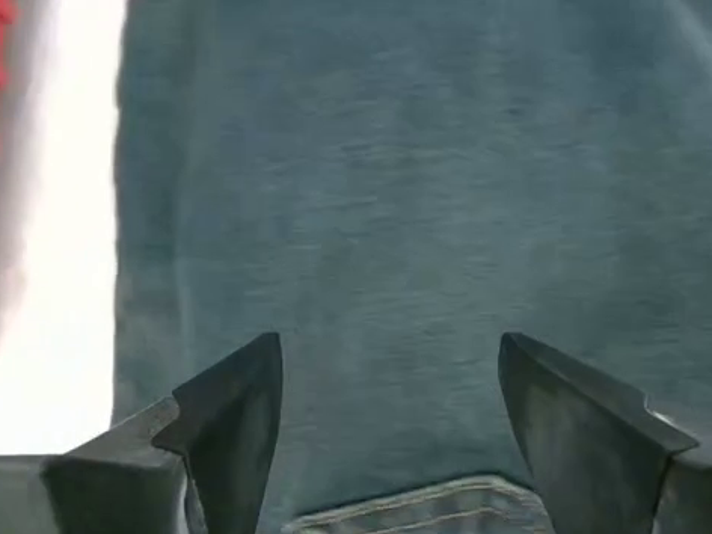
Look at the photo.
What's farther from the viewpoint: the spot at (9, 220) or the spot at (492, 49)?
spot at (9, 220)
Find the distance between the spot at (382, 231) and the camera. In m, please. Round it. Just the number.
0.19
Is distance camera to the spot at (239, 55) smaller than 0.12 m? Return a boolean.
false
